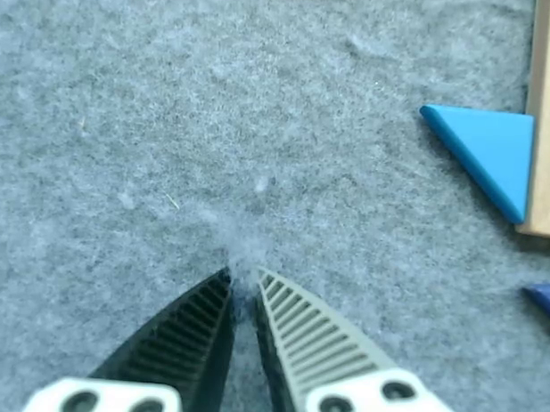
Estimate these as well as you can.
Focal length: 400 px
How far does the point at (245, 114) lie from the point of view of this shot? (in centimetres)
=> The point at (245, 114) lies at roughly 13.4 cm from the camera.
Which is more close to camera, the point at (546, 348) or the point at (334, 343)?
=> When the point at (546, 348) and the point at (334, 343) are compared by distance to the camera, the closer is the point at (334, 343).
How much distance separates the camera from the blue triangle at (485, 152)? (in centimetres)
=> The distance between the lens and the blue triangle at (485, 152) is 12.4 cm.
